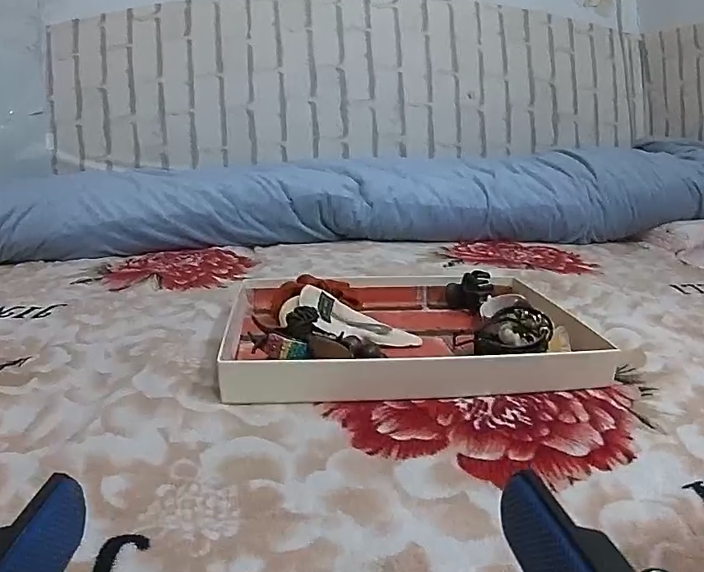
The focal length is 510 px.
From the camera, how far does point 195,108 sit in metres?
1.259

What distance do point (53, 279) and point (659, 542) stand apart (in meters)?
0.867

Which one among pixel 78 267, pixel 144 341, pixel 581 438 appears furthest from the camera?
pixel 78 267

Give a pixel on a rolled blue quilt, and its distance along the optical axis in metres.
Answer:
(323, 206), 0.943 metres

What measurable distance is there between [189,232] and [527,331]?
2.192 feet

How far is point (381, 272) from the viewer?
74.5cm

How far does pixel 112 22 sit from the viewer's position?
115.3 cm

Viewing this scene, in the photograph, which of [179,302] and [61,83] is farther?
[61,83]

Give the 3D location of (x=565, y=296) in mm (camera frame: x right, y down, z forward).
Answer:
(285, 9, 637)

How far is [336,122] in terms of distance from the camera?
1.330m

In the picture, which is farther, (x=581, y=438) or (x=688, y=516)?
(x=581, y=438)

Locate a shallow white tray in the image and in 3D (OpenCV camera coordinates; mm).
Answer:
[414,378], at (47, 67, 367)

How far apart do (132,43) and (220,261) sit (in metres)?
0.814

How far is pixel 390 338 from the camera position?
1.533 feet

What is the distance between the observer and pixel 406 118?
135.4 cm

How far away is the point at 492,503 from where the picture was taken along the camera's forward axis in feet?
0.846

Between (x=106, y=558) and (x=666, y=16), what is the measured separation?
1.822 metres

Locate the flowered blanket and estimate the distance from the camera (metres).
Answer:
[125,454], 0.284 metres

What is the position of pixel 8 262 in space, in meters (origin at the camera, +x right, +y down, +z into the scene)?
(-0.700, -0.064, 0.875)

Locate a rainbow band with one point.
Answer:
(285, 351)

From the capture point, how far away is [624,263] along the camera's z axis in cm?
85.9

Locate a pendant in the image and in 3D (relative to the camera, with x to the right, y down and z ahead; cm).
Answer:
[357,322], at (0.5, 3.4, 47.4)
